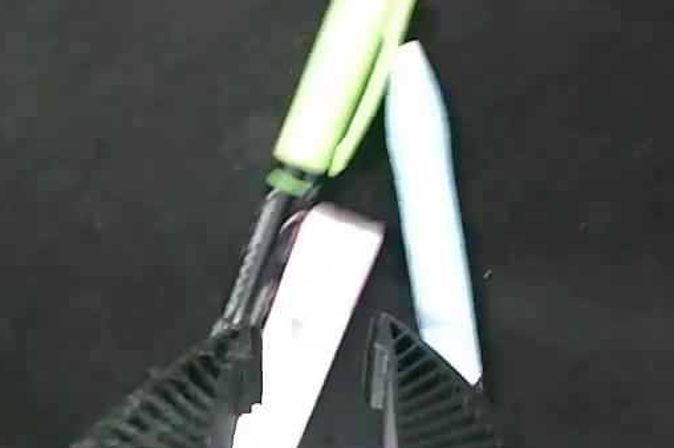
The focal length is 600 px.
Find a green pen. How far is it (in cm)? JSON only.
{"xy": [340, 66], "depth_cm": 12.0}
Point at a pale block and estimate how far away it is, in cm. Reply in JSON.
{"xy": [303, 320], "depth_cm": 13.2}
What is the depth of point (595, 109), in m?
0.13
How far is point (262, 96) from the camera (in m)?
0.13
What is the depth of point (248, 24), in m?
0.13
